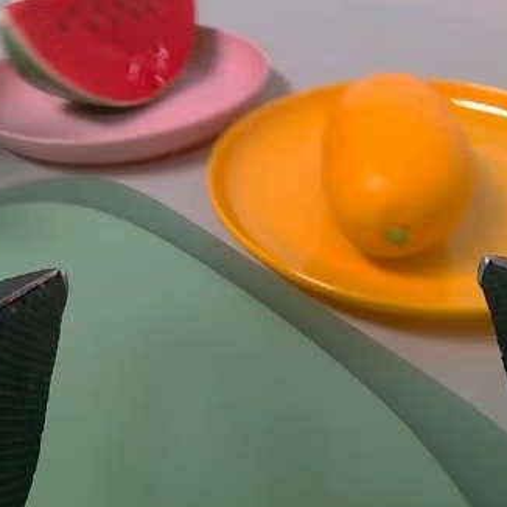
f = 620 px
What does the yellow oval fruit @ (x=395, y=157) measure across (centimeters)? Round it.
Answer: 6 cm
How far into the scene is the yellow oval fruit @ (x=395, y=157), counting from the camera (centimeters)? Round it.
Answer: 23 cm
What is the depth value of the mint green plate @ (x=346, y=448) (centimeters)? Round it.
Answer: 19 cm
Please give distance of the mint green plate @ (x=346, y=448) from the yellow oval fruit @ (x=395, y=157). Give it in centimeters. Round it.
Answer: 11 cm
